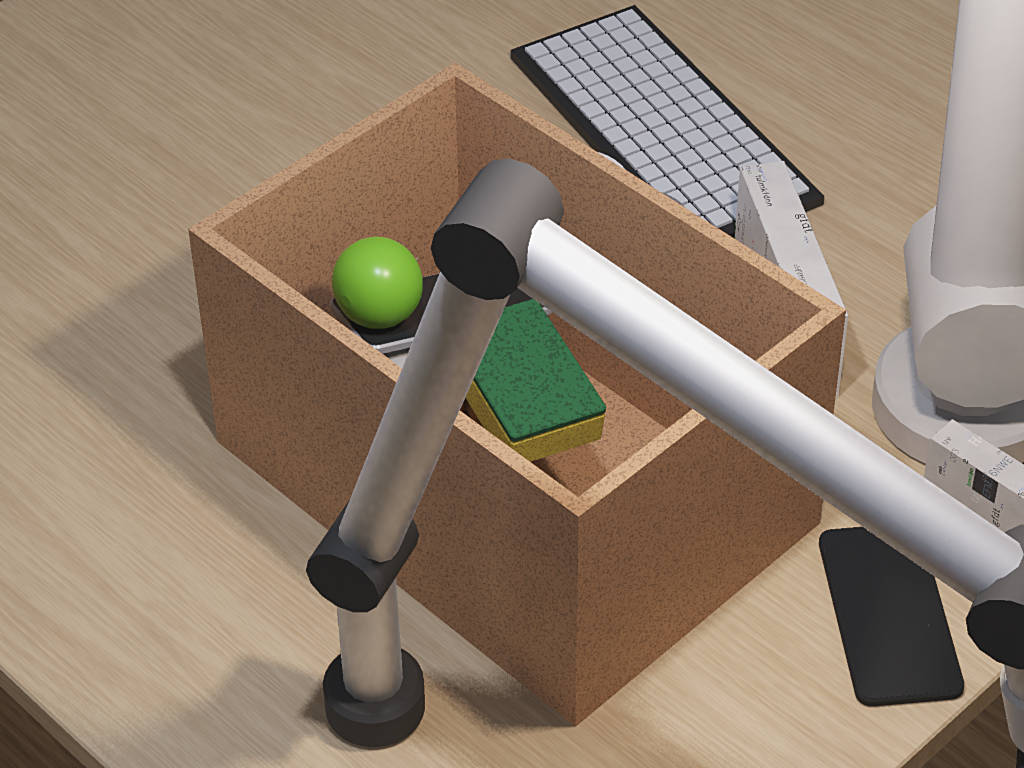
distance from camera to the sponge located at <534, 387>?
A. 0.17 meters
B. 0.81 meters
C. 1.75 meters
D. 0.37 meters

C

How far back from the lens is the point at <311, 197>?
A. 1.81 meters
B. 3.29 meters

A

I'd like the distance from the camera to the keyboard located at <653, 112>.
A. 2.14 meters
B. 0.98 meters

A

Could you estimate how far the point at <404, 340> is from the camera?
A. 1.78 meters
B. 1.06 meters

A

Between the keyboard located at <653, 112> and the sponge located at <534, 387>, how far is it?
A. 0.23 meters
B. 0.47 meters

B

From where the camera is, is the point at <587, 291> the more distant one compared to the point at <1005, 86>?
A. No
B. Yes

A

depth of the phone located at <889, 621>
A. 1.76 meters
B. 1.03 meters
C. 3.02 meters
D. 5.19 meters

A

